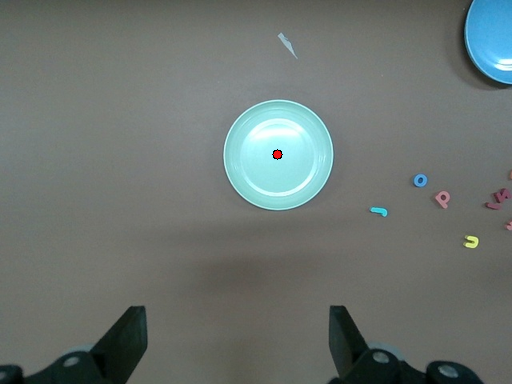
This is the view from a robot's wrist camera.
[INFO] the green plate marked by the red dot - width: 7.8 inches
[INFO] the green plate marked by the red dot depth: 22.7 inches
